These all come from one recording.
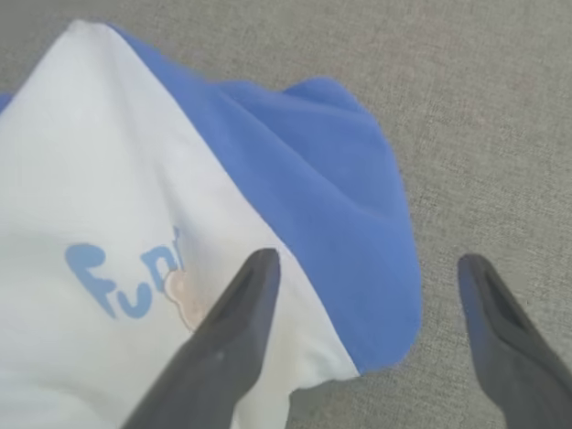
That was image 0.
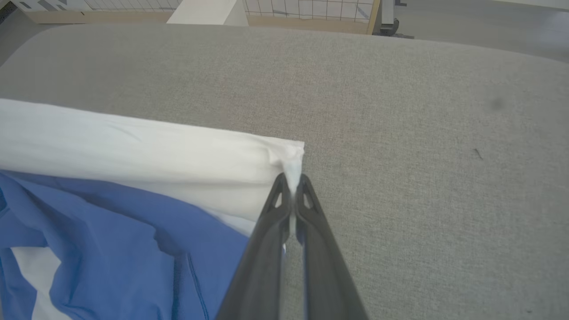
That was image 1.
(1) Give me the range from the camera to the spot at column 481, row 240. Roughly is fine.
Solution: 181 mm.
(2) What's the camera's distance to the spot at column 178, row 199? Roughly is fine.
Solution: 189 mm.
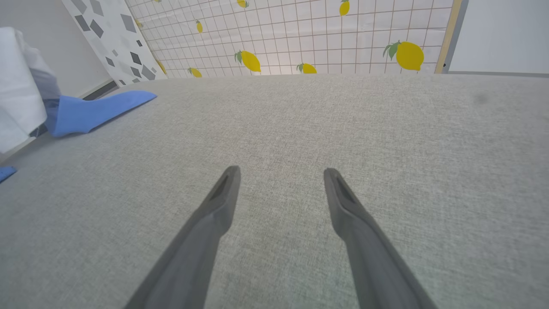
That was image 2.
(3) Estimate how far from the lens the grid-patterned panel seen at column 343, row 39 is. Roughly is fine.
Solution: 669 mm.
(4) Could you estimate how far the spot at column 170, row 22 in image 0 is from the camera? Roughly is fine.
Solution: 220 mm.
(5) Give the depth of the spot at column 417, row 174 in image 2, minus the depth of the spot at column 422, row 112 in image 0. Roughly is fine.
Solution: -60 mm.
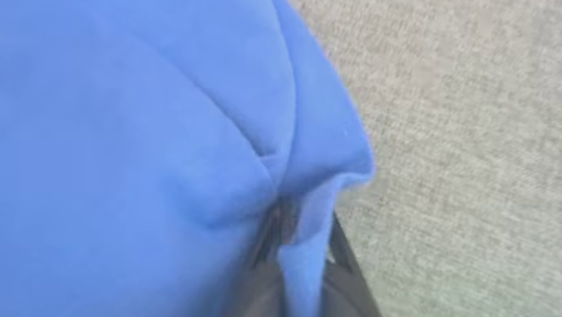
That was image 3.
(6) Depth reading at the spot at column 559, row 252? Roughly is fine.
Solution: 100 mm.
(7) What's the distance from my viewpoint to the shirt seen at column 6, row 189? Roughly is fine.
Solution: 108 mm.
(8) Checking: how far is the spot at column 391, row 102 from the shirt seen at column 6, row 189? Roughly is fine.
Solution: 108 mm.
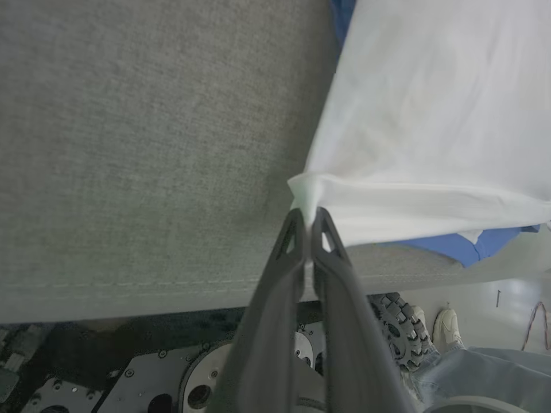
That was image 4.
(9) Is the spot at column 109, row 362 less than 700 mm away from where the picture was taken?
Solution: Yes.
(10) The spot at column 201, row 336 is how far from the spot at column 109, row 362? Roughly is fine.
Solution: 93 mm.
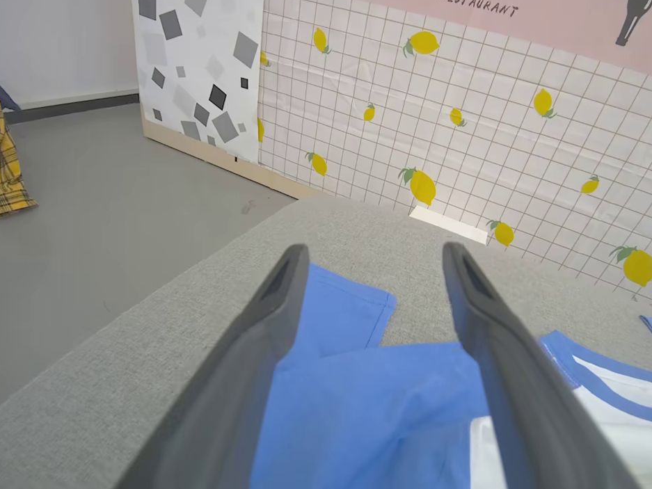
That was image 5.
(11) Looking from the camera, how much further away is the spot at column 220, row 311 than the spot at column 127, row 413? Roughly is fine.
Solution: 73 mm.
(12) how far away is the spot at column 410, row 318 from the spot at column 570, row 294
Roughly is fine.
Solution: 213 mm.
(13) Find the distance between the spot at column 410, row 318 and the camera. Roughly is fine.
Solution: 304 mm.
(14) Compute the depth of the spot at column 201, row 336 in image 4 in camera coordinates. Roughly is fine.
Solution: 332 mm.
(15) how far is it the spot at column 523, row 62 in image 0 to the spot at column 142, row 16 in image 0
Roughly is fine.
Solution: 183 mm.
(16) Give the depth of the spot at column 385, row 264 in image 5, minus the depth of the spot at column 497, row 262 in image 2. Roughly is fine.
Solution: 273 mm.
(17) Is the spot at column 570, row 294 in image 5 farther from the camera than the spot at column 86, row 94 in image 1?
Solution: Yes.
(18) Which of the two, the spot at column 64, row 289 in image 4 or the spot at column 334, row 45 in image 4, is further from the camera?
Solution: The spot at column 334, row 45 in image 4.
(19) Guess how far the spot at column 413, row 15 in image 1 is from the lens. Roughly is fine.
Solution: 773 mm.
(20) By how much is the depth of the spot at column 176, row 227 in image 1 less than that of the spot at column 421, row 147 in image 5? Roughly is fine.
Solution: 700 mm.
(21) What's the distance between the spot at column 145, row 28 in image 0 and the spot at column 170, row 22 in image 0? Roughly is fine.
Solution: 12 mm.
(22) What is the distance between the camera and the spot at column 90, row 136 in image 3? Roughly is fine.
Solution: 111 mm.
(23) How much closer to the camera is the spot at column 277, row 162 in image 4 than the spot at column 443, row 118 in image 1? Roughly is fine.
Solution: 94 mm.
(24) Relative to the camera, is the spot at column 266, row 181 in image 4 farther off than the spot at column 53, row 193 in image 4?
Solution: Yes.
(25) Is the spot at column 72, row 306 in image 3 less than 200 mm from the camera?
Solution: Yes.
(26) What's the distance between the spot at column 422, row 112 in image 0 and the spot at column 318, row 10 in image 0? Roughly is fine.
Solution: 72 mm.
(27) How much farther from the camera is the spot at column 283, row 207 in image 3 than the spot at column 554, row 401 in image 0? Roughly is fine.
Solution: 37 mm.
